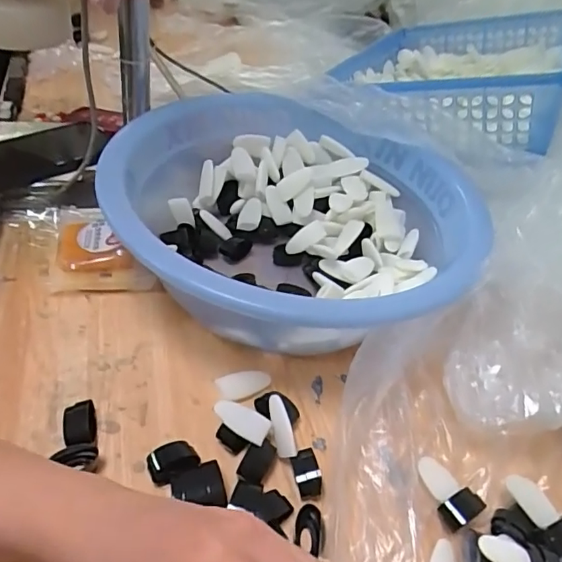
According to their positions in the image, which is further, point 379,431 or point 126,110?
point 126,110

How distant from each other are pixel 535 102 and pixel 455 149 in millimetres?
92

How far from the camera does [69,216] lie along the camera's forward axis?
0.529 metres

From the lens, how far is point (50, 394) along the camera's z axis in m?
0.397

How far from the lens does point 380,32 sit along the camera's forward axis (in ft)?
3.355

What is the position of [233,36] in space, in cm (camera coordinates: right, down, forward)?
(-8.5, -43.7, 92.3)

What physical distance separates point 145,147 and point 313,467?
36.7 centimetres

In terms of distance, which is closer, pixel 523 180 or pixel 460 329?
pixel 460 329

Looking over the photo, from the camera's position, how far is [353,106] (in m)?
0.578

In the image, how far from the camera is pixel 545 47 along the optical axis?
0.847 meters

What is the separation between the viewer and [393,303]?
365 mm

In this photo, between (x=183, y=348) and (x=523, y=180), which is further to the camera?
(x=523, y=180)

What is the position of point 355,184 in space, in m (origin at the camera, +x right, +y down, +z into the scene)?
(0.084, -0.110, 0.585)

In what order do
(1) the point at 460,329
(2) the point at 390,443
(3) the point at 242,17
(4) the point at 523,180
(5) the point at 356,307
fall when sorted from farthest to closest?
(3) the point at 242,17, (4) the point at 523,180, (1) the point at 460,329, (2) the point at 390,443, (5) the point at 356,307

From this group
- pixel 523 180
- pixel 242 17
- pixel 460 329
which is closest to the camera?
pixel 460 329

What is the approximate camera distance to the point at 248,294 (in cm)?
34.8

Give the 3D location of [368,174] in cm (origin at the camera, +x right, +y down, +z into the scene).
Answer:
(9.9, -12.0, 58.4)

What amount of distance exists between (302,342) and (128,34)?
34.4 centimetres

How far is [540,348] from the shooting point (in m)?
0.409

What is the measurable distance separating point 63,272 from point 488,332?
37.4cm

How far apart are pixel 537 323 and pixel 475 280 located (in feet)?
0.234

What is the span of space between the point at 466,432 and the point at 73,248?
1.226ft

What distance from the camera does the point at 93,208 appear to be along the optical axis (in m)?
0.539
